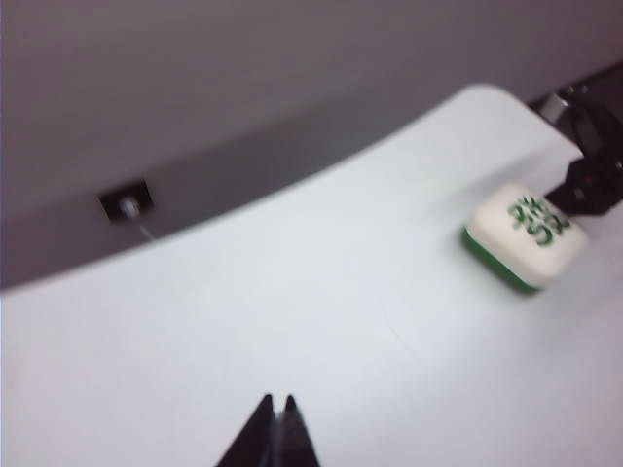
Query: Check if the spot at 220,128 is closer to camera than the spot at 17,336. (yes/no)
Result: no
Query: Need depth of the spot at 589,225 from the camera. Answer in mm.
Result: 518 millimeters
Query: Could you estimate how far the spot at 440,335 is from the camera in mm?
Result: 423 millimeters
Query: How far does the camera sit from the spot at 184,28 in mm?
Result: 641 millimeters
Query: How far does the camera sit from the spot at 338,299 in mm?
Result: 436 millimeters
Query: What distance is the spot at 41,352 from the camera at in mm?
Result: 380 millimeters
